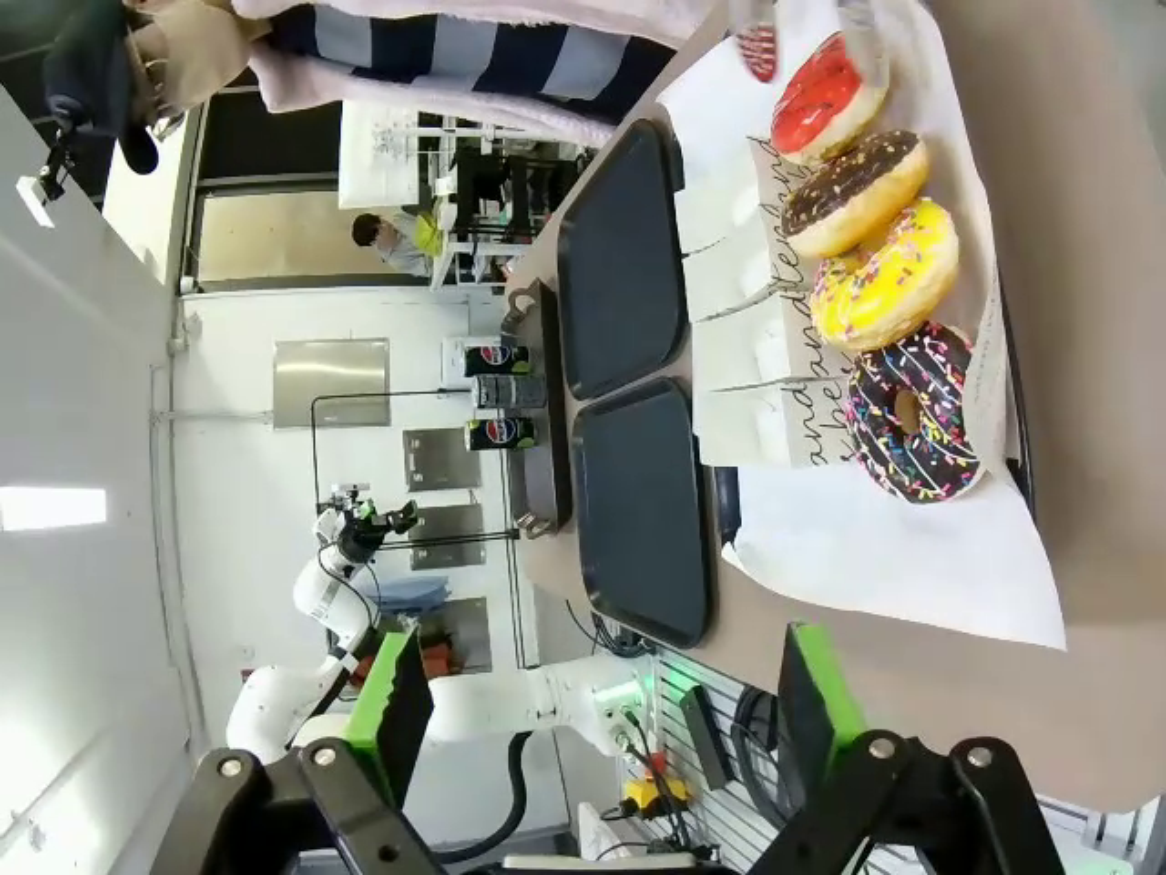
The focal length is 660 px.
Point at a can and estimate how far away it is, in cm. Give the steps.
Location: (483, 360)
Edges: (464, 362), (528, 358)
Size in the image = √((528 - 464)² + (362 - 358)²) = 64 px
Actual size ≈ 10.7 cm
Distance = focal length × actual size / size in the image = 660 × 10.7 / 64 = 110.3 cm
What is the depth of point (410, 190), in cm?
266.8
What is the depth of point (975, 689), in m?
0.307
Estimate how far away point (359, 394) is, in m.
3.834
